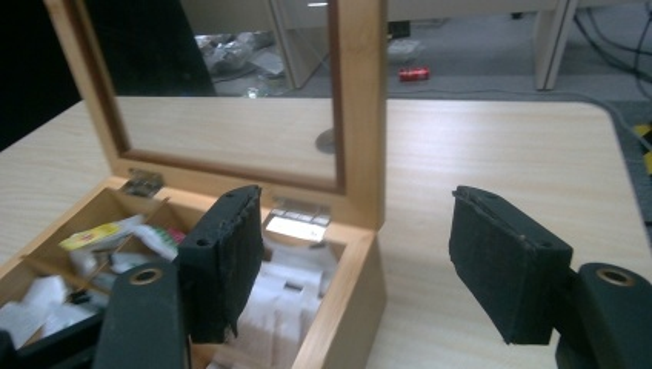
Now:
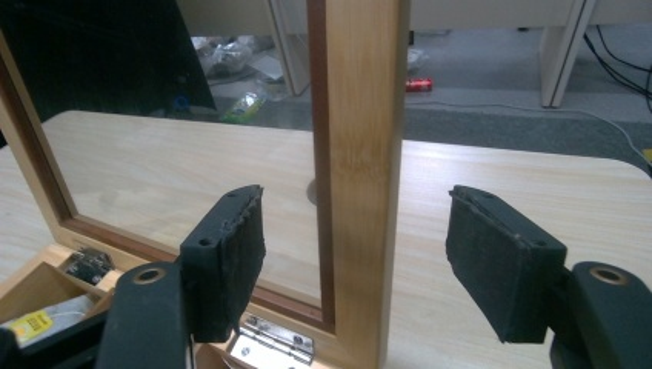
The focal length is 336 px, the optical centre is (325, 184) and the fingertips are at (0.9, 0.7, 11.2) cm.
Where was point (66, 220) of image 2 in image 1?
[125, 152]
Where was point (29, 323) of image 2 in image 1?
[102, 229]
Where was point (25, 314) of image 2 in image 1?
[97, 226]
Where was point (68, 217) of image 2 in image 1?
[125, 150]
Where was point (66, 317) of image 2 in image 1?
[128, 225]
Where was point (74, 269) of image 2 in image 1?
[131, 191]
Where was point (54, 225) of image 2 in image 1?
[114, 159]
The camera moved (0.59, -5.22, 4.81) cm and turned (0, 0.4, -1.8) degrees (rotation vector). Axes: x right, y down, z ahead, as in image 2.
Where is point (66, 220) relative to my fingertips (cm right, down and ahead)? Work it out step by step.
Same point in image 1: (125, 152)
Lens distortion: small
Corrected for the turn = (125, 152) rotated by (0, -0.4, 1.8) degrees = (123, 146)
Parallax in y = 146 − 220 = -74 px
Pixels from centre = 146 − 184 = -38 px
Depth = (focal length × move down − pixels from centre × move ahead) / parallax = (336 × (-5.22) − (-38) × 4.81) / (-74) = (-1753.92 − (-182.78)) / (-74) = -1571.14 / (-74) = 21.2 cm
Right of the camera ≈ -16.5 cm
Down from the camera ≈ 2.3 cm
From the fingertips = (right, down, depth) − fingertips = (-16.5, 2.3, 21.2) − (0.9, 0.7, 11.2) = (-17.4, 1.6, 10.0) cm
Between the fingers? no
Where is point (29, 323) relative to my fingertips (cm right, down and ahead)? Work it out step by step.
Same point in image 1: (102, 229)
Lens distortion: small
Corrected for the turn = (102, 229) rotated by (0, -0.4, 1.8) degrees = (97, 222)
Parallax in y = 222 − 323 = -101 px
Pixels from centre = 222 − 184 = 38 px
Depth = (focal length × move down − pixels from centre × move ahead) / parallax = (336 × (-5.22) − 38 × 4.81) / (-101) = (-1753.92 − 182.78) / (-101) = -1936.7 / (-101) = 19.2 cm
Right of the camera ≈ -17.1 cm
Down from the camera ≈ 8.0 cm
From the fingertips = (right, down, depth) − fingertips = (-17.1, 8.0, 19.2) − (0.9, 0.7, 11.2) = (-18.0, 7.3, 8.0) cm
Between the fingers? no
